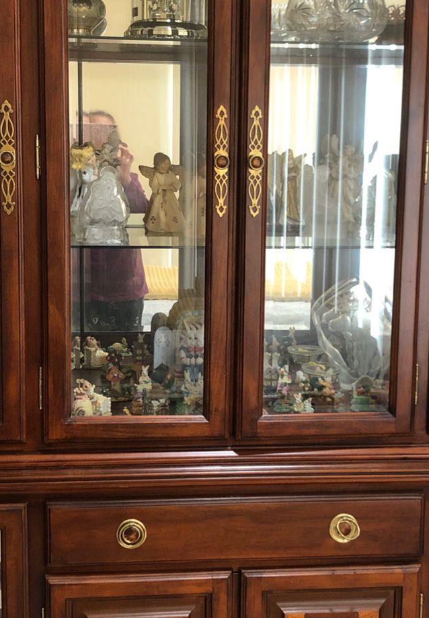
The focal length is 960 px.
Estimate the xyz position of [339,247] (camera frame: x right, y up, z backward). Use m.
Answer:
(0.25, 0.12, -1.90)

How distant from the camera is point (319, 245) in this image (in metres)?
1.89

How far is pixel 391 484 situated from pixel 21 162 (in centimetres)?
94

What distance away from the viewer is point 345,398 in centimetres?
190

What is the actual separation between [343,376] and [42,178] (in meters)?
0.70

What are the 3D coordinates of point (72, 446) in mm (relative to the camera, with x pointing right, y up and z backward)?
(-270, -263, -1835)

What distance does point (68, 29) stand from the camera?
1.75 metres

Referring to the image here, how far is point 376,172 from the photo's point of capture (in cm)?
187

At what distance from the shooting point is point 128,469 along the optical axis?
1810 millimetres

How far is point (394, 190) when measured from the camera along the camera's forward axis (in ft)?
6.10

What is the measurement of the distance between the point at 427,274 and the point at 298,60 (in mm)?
480

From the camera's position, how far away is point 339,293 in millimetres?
1907

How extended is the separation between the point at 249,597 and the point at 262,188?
79cm

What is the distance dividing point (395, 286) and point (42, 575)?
883 millimetres

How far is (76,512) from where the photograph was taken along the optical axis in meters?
1.83

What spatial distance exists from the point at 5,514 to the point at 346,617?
699mm

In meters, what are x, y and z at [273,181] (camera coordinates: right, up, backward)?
(0.11, 0.24, -1.84)

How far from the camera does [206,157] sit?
1.80 meters
